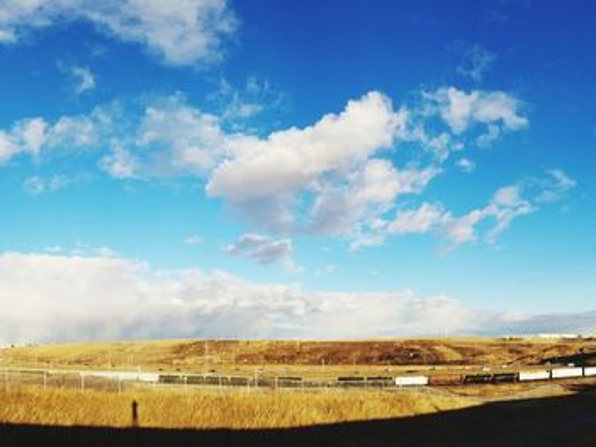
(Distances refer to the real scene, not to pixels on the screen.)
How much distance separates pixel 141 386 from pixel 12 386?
12.7 m

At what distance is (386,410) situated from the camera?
5851 centimetres

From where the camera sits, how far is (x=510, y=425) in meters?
53.3

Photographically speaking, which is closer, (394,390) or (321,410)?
(321,410)

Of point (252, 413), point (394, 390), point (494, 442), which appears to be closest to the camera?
point (494, 442)

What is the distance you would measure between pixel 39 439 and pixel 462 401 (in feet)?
135

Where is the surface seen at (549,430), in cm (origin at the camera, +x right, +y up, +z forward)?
(1539, -1269, 4628)

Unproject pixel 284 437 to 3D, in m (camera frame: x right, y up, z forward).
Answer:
(-0.79, -12.89, 46.35)

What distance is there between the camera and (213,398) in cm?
5553

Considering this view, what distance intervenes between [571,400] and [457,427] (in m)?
24.0

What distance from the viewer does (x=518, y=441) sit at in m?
42.8

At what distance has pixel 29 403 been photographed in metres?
48.1

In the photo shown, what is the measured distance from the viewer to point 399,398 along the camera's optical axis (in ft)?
205

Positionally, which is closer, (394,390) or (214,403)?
(214,403)

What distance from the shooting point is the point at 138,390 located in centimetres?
5966

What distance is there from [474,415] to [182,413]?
75.5ft

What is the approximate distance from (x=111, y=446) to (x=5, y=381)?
79.8ft

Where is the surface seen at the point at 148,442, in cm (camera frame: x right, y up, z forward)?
(-773, -1138, 4031)

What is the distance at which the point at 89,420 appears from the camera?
46.1 meters

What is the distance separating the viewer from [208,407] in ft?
172

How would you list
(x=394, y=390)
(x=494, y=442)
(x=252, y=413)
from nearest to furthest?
(x=494, y=442) < (x=252, y=413) < (x=394, y=390)

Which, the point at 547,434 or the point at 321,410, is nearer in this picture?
the point at 547,434

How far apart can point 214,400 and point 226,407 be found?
2064 millimetres
